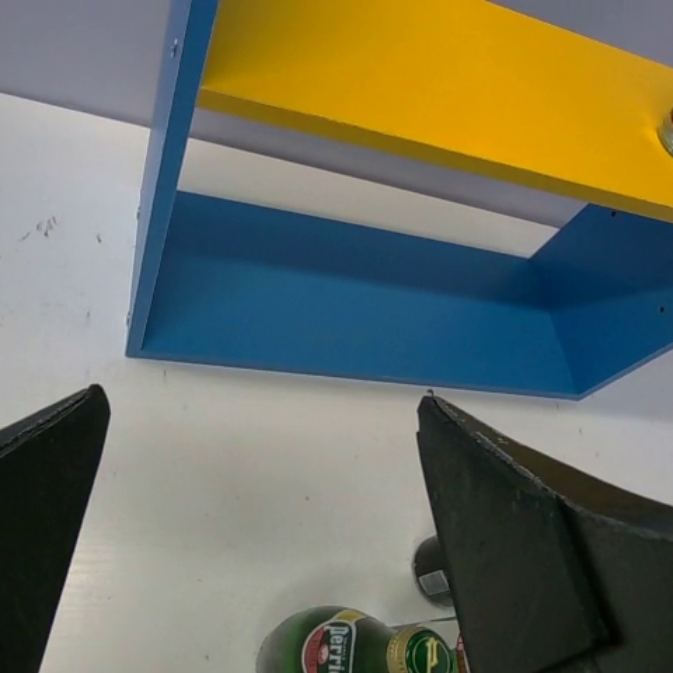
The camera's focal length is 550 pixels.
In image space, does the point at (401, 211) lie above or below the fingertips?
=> Above.
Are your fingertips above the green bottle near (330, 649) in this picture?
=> Yes.
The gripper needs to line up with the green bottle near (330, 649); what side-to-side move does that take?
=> 0.032 meters right.
